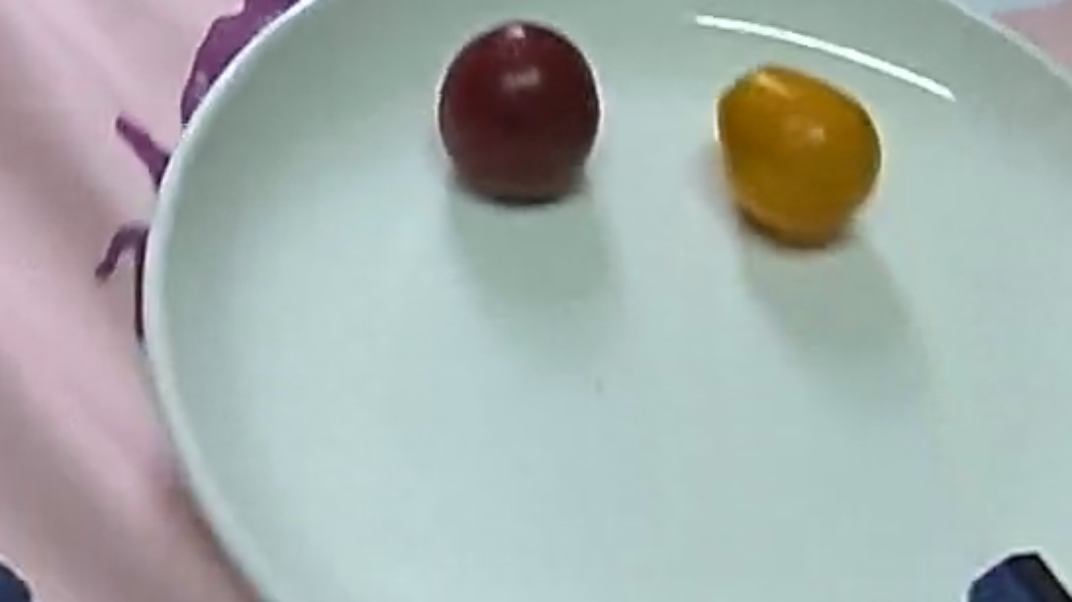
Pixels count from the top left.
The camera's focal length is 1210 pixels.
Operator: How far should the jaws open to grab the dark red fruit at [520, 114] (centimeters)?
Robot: Approximately 3.8 cm.
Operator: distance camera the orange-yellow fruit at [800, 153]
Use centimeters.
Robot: 28.3 cm, roughly.
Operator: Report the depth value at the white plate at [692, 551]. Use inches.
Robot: Close to 9.4 in.
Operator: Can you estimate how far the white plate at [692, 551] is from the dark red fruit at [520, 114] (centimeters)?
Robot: Close to 10.8 cm.
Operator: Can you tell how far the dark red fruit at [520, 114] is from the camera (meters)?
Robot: Roughly 0.281 m.
